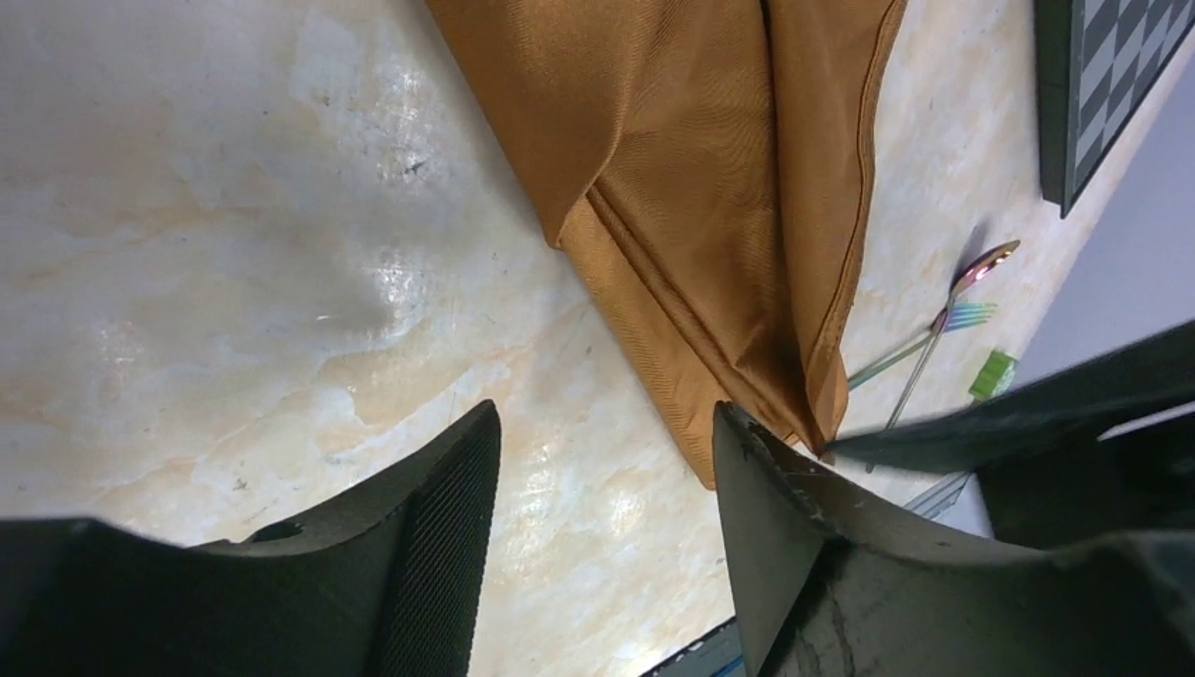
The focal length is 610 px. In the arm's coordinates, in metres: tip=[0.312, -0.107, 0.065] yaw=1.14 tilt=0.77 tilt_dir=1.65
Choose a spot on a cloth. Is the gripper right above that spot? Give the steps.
Cloth: at (678, 109)
Where the gripper would land: (497, 337)
Gap right in the picture ~ 0.062 m
Gap up in the picture ~ 0.059 m
Picture right, in the arm's axes = (cos(yaw), sin(yaw)) = (cos(1.14), sin(1.14)) = (0.418, 0.909)
Picture up, in the arm's axes = (-sin(yaw), cos(yaw)) = (-0.909, 0.418)
Move = gap right * picture right + gap up * picture up = 0.062 * (0.418, 0.909) + 0.059 * (-0.909, 0.418) = (-0.028, 0.081) m
Goal = tip + move = (0.312, -0.107) + (-0.028, 0.081) = (0.284, -0.026) m
Distance to move = sqrt((-0.028)**2 + 0.081**2) = 0.086 m
Lined up (within 0.02 m)? 0.086 >= 0.02, so no
